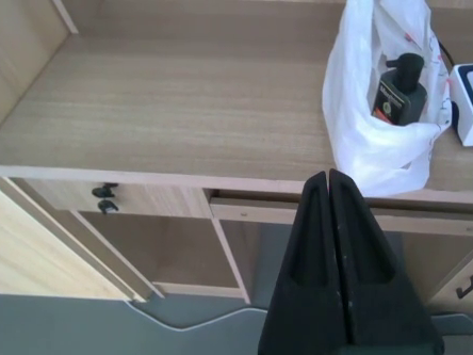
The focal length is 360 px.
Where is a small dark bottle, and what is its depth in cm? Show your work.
Location: (403, 95)
Edges: (380, 83), (427, 95)
Apparent size = sqrt((427 - 380)^2 + (95 - 83)^2) = 49 px
Physical size: about 6.2 cm
Distance from the camera = focal length * physical size / apparent size = 360 * 6.2 / 49 = 45.6 cm
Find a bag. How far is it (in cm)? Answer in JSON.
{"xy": [381, 150], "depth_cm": 40.5}
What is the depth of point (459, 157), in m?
0.53
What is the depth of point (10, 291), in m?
1.03
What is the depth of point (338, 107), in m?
0.44
